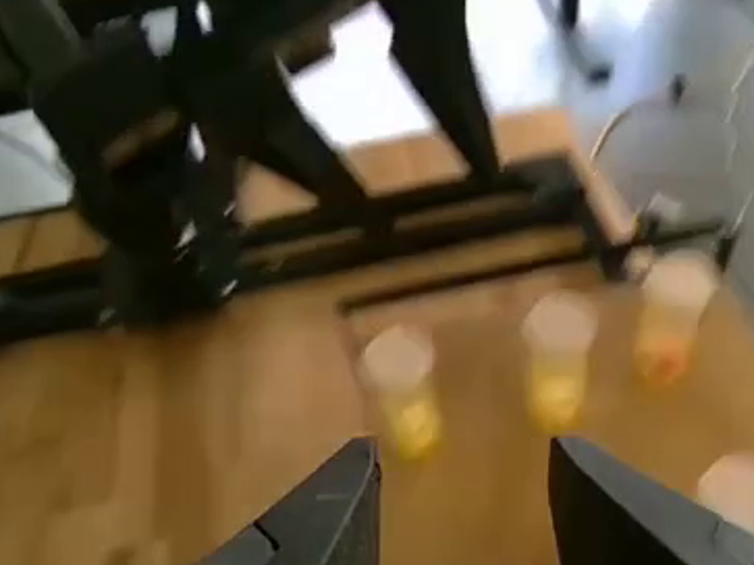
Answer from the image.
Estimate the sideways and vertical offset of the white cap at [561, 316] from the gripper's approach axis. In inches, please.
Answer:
To line the gripper up with the white cap at [561, 316] in its own frame, it should move 1.9 in right and 1.1 in down.
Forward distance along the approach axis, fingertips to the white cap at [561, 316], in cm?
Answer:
Depth-wise, along the approach, the white cap at [561, 316] lies in front of the fingers by 16.3 cm.
